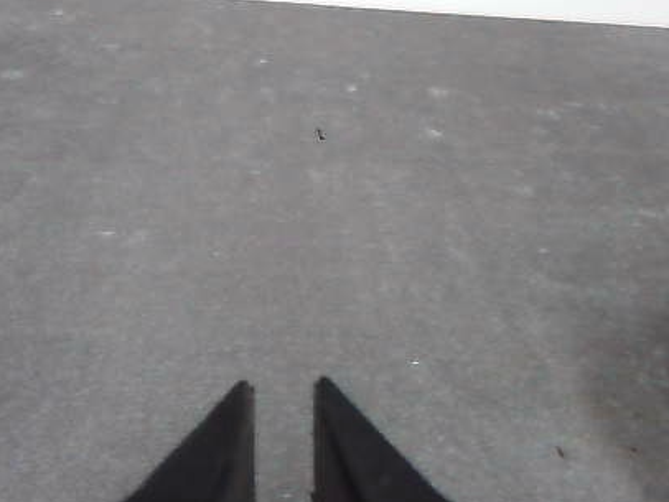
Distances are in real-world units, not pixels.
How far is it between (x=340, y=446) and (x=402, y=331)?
9.02 inches

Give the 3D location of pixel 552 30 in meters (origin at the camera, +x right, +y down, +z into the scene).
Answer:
(0.202, -0.206, 0.705)

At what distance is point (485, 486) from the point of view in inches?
10.38

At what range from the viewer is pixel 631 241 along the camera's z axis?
0.409 m

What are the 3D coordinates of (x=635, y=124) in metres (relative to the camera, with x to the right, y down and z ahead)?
(0.211, -0.090, 0.542)

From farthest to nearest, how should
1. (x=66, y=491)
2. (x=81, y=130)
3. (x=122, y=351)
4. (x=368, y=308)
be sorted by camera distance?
(x=81, y=130)
(x=368, y=308)
(x=122, y=351)
(x=66, y=491)

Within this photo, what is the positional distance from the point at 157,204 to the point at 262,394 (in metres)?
0.142

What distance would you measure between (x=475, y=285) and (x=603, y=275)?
2.69 inches

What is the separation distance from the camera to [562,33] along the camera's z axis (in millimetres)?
698

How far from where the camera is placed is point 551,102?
0.558m

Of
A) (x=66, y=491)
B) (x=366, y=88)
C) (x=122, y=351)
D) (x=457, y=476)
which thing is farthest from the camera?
(x=366, y=88)

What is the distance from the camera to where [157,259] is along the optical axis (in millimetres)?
347

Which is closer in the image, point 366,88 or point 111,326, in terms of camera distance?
point 111,326

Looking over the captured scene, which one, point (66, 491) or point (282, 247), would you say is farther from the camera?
point (282, 247)

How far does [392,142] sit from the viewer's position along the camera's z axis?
477mm

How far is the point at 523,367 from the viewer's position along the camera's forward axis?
315 mm

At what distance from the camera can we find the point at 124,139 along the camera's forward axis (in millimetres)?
440

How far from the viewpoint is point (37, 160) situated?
40.7 centimetres

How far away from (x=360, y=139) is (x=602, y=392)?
0.751 feet

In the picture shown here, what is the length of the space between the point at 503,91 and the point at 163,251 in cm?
32.2

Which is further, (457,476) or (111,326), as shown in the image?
(111,326)

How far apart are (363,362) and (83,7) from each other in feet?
1.529

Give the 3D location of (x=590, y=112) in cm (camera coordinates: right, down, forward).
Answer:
(18.4, -10.0, 55.1)
